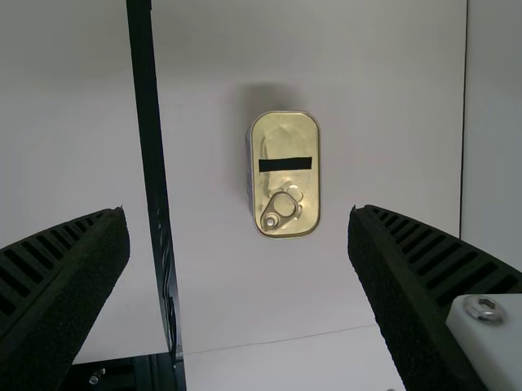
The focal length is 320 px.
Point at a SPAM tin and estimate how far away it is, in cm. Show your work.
Pixel: (285, 143)
Opposite edges: (283, 111), (285, 237)
Size in the image = sqrt((285 - 283)^2 + (237 - 111)^2) = 126 px
Actual size: about 10.0 cm
Distance = focal length * actual size / size in the image = 320 * 10.0 / 126 = 25.4 cm
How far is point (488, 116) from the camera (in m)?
0.30
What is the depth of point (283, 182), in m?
0.26
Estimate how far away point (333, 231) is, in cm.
31.8
